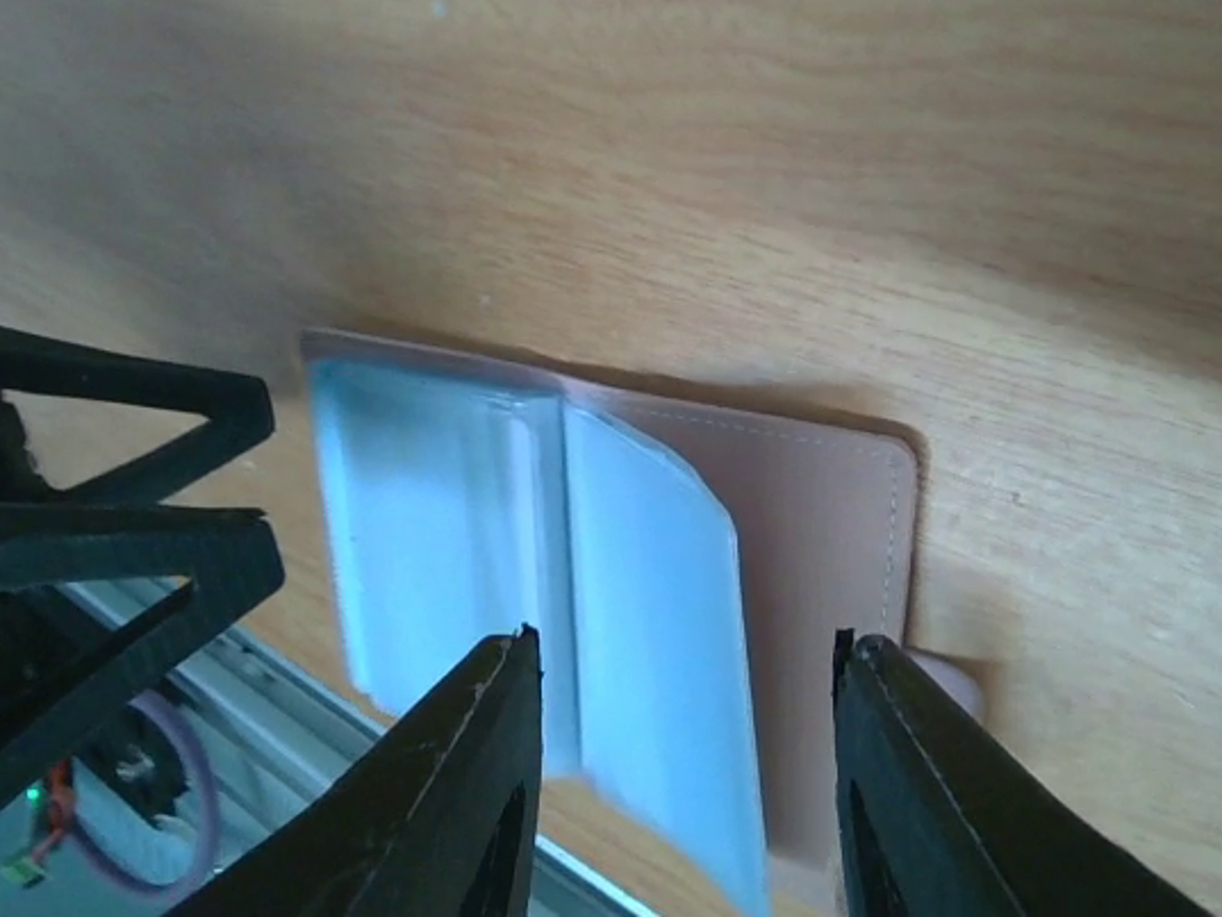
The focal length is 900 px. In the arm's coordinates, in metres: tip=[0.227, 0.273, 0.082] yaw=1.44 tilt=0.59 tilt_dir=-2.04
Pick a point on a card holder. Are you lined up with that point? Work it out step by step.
Card holder: at (633, 524)
Spot straight below the gripper: (908, 473)
Error right in the image: about -0.049 m
Error up in the image: about -0.018 m
Image right, in the arm's axes = (cos(yaw), sin(yaw)) = (cos(1.44), sin(1.44)) = (0.130, 0.991)
Image up, in the arm's axes = (-sin(yaw), cos(yaw)) = (-0.991, 0.130)
Move = error right * image right + error up * image up = -0.049 * (0.130, 0.991) + (-0.018) * (-0.991, 0.130) = (0.011, -0.051) m
Goal = tip + move = (0.227, 0.273) + (0.011, -0.051) = (0.238, 0.222) m
Length of the move = sqrt(0.011^2 + (-0.051)^2) = 0.052 m
Lined up (within 0.02 m)? 0.052 >= 0.02, so no
